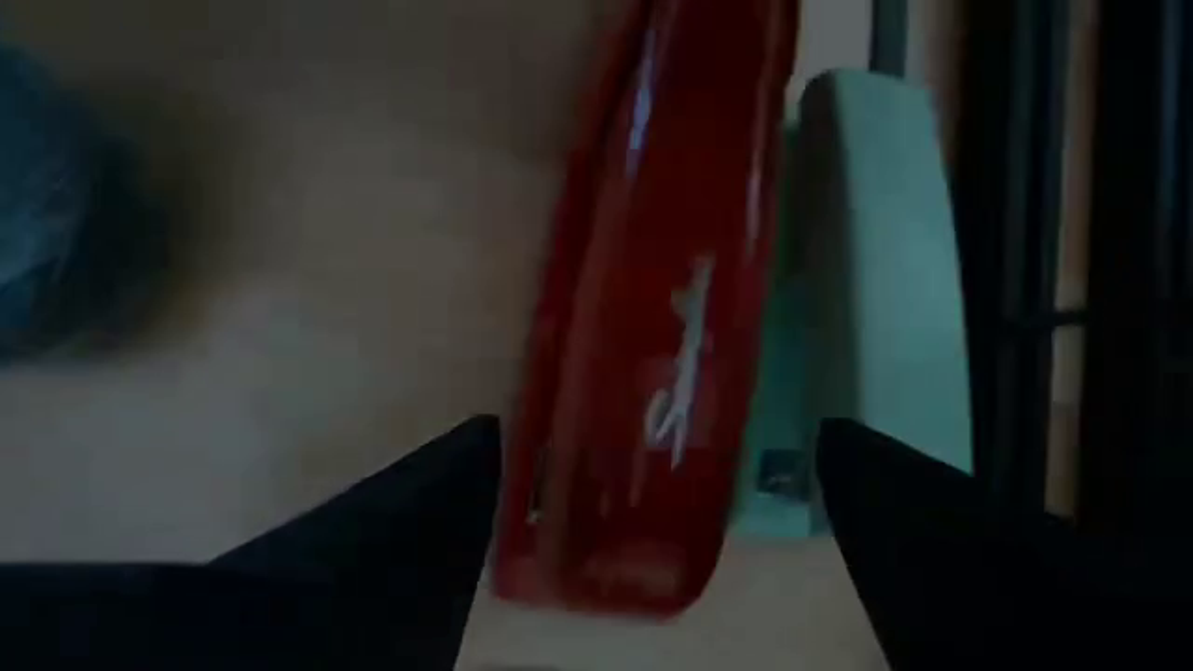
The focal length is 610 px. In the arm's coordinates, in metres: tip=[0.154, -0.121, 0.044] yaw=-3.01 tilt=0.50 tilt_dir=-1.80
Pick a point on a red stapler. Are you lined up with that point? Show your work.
Red stapler: at (651, 355)
Spot straight below the gripper: (654, 439)
Error right in the image: about -0.001 m
Error up in the image: about 0.015 m
Image right, in the arm's axes = (cos(yaw), sin(yaw)) = (cos(-3.01), sin(-3.01)) = (-0.991, -0.131)
Image up, in the arm's axes = (-sin(yaw), cos(yaw)) = (0.131, -0.991)
Move = error right * image right + error up * image up = -0.001 * (-0.991, -0.131) + 0.015 * (0.131, -0.991) = (0.003, -0.015) m
Goal = tip + move = (0.154, -0.121) + (0.003, -0.015) = (0.157, -0.136) m
Length of the move = sqrt(0.003^2 + (-0.015)^2) = 0.015 m
Lined up (within 0.02 m)? 0.015 < 0.02, so yes
